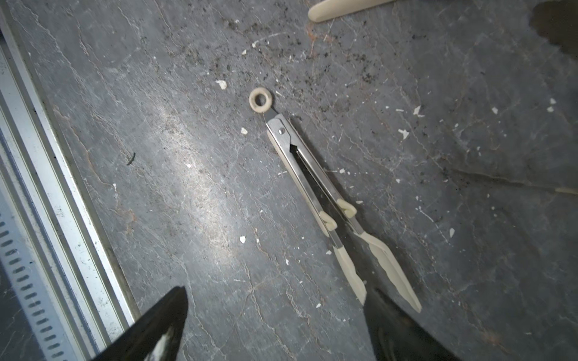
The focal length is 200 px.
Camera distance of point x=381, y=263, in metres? Approximately 0.211 metres.
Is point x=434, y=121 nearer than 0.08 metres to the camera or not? No
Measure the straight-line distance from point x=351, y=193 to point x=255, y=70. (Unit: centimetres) Roughly 15.9 centimetres.
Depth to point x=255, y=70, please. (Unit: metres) It's about 0.214 metres away.
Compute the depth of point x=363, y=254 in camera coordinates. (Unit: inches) The camera is 8.7 inches from point x=363, y=254.
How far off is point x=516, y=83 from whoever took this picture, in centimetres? Close to 20.0 centimetres.
